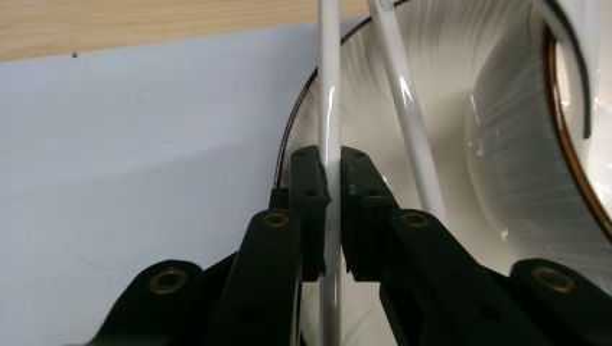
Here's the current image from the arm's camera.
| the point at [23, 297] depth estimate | 10.9 centimetres. |
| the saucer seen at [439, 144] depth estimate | 13.1 centimetres. |
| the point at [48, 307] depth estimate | 10.9 centimetres. |
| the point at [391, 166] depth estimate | 12.7 centimetres. |
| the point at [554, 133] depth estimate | 6.4 centimetres. |
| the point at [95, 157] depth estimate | 12.1 centimetres. |
